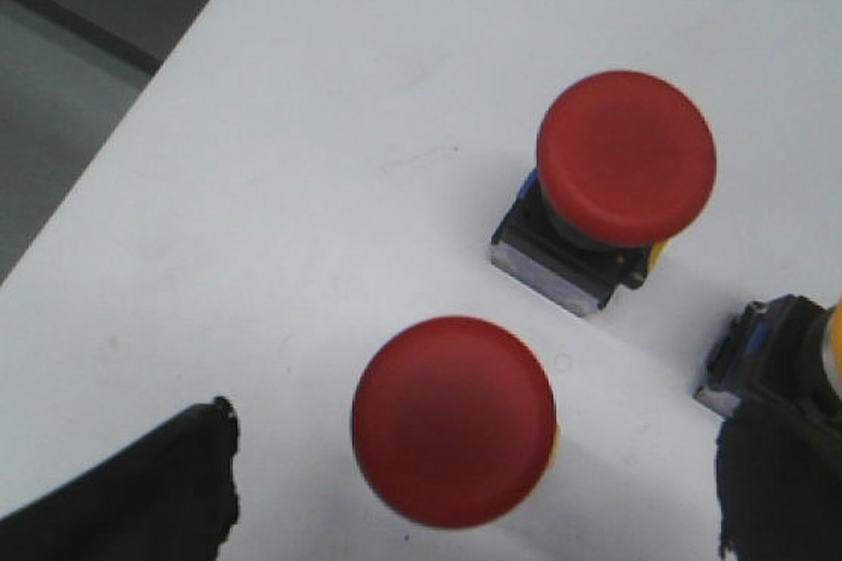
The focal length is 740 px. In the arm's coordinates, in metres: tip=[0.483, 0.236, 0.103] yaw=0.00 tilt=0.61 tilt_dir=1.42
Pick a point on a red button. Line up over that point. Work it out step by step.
Red button: pixel (455, 425)
Where the gripper would land: (468, 492)
Gap right in the image ≈ -0.002 m
Gap up in the image ≈ 0.012 m
Image right, in the arm's axes = (cos(yaw), sin(yaw)) = (cos(0.00), sin(0.00)) = (1.000, 0.000)
Image up, in the arm's axes = (-sin(yaw), cos(yaw)) = (0.000, 1.000)
Move = gap right * image right + gap up * image up = -0.002 * (1.000, 0.000) + 0.012 * (0.000, 1.000) = (-0.002, 0.012) m
New position = tip + move = (0.483, 0.236) + (-0.002, 0.012) = (0.481, 0.248) m
Length of the move = sqrt((-0.002)^2 + 0.012^2) = 0.012 m
Lined up already (within 0.02 m)? 0.012 < 0.02, so yes
